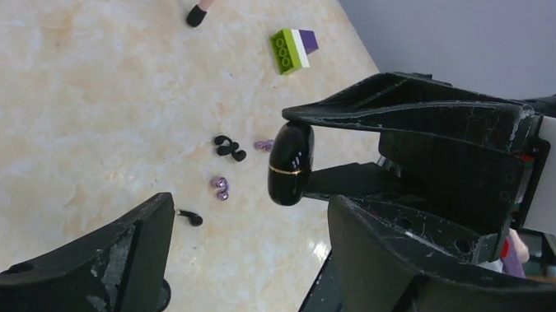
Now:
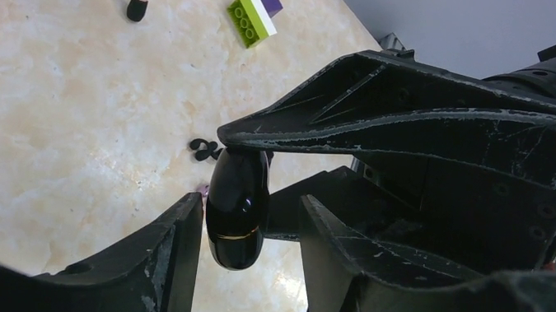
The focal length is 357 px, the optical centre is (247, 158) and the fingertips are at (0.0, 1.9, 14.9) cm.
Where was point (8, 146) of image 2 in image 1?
[65, 94]
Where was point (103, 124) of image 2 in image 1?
[146, 100]
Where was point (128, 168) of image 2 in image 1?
[158, 143]
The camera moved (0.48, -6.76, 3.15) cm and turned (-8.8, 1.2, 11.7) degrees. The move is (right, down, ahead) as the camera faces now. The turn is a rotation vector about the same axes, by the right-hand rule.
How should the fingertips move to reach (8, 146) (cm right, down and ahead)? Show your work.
In image 1: (65, 94)
Lens distortion: small
Without the rotation = (65, 94) rotated by (8.8, -1.2, -11.7) degrees = (34, 76)
Disparity in y = 76 - 146 = -70 px
Pixels from centre = 76 - 158 = -82 px
Depth = (focal length * move down - pixels from centre * move ahead) / disparity = (357 * (-6.76) - (-82) * 3.15) / (-70) = (-2413.32 - (-258.3)) / (-70) = -2155.02 / (-70) = 30.8 cm
Right of the camera ~ -20.9 cm
Down from the camera ~ -1.0 cm
From the fingertips = (right, down, depth) - fingertips = (-20.9, -1.0, 30.8) - (0.0, 1.9, 14.9) = (-20.9, -2.9, 15.9) cm
Between the fingers? no
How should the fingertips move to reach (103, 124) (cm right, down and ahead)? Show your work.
In image 1: (146, 100)
Lens distortion: small
Without the rotation = (146, 100) rotated by (8.8, -1.2, -11.7) degrees = (119, 65)
Disparity in y = 65 - 124 = -59 px
Pixels from centre = 65 - 158 = -93 px
Depth = (focal length * move down - pixels from centre * move ahead) / disparity = (357 * (-6.76) - (-93) * 3.15) / (-59) = (-2413.32 - (-292.95)) / (-59) = -2120.37 / (-59) = 35.9 cm
Right of the camera = (x - centre x) * depth / focal length = (103 - 247) * 35.9 / 357 = -14.5 cm
Down from the camera = (y - centre y) * depth / focal length = (124 - 158) * 35.9 / 357 = -3.4 cm
From the fingertips = (right, down, depth) - fingertips = (-14.5, -3.4, 35.9) - (0.0, 1.9, 14.9) = (-14.5, -5.3, 21.0) cm
Between the fingers? no
